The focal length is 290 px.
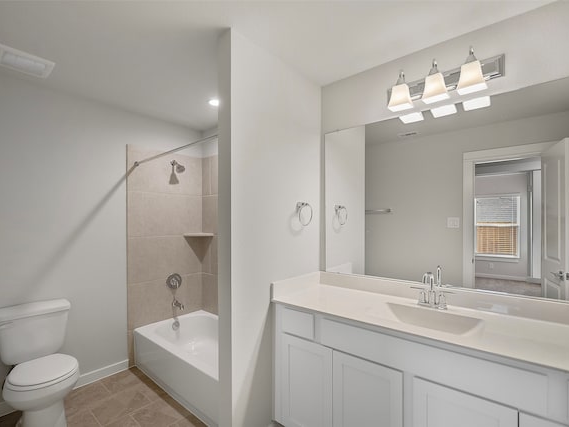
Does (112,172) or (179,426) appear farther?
(112,172)

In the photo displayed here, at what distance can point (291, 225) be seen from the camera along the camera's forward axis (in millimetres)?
2092

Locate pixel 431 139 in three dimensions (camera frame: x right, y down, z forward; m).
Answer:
(0.95, -0.48, 1.90)

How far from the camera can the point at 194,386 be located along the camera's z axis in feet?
6.94

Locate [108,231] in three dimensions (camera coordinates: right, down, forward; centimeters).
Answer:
(-162, 17, 271)

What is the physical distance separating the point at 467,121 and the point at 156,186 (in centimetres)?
277

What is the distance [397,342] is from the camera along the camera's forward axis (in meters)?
1.41

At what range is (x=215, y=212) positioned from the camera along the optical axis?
3288mm

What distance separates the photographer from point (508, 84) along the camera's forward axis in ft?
5.20

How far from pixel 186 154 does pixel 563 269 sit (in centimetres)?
326

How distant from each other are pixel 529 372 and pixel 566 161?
1030 mm

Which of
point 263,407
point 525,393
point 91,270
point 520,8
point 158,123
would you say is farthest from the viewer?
point 158,123

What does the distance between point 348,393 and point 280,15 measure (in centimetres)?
205

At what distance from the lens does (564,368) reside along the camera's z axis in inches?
40.7

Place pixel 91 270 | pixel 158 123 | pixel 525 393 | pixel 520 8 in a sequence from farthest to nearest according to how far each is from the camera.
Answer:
1. pixel 158 123
2. pixel 91 270
3. pixel 520 8
4. pixel 525 393

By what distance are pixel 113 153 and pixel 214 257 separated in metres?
1.45

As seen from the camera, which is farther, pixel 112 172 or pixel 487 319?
pixel 112 172

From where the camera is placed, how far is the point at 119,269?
2782 mm

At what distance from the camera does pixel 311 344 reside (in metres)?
1.72

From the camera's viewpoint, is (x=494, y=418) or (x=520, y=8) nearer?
(x=494, y=418)

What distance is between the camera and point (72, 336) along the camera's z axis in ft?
8.14

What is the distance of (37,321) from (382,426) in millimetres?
2383

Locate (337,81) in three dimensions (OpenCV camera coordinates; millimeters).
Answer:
(413, -1028, 2290)
